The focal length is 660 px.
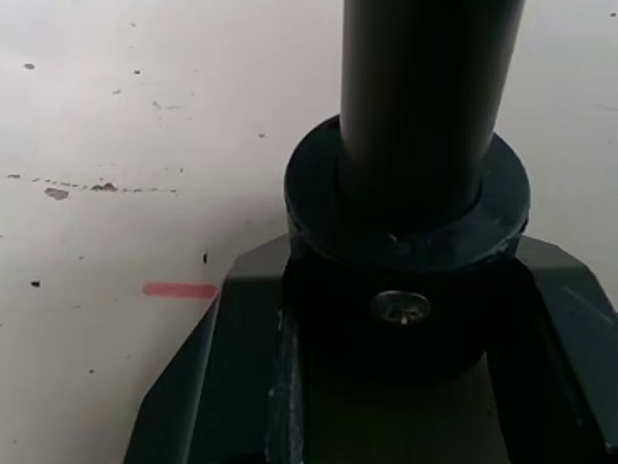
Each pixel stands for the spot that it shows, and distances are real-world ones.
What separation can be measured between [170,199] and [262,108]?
0.028 meters

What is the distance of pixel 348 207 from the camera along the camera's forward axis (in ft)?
0.245

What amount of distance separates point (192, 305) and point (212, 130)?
1.55 inches

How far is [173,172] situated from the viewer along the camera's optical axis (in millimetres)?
121

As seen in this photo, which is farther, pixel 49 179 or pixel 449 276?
pixel 49 179

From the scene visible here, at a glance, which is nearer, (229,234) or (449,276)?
(449,276)

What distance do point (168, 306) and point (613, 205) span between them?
3.08 inches

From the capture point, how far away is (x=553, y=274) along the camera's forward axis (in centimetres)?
7.4

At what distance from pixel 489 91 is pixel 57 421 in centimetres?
7.0

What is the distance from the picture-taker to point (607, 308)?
0.230 feet

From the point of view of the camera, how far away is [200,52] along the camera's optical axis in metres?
0.143

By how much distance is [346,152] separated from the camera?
0.072m

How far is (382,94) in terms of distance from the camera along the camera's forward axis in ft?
0.203

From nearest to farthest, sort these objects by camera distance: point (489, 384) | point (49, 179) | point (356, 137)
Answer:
point (356, 137), point (489, 384), point (49, 179)

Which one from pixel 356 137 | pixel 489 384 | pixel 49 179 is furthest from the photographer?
pixel 49 179

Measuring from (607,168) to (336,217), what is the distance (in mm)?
72

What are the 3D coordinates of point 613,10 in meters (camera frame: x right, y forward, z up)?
(0.075, 0.157, 0.054)

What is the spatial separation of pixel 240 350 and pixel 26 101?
88 mm

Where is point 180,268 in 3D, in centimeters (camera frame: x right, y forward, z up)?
(-2.0, 10.7, -0.5)

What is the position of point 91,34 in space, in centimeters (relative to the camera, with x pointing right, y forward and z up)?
(-4.9, 14.6, 4.4)

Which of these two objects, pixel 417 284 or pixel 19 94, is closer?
pixel 417 284

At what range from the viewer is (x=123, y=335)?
9.9cm

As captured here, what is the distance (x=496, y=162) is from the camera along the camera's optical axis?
0.258ft
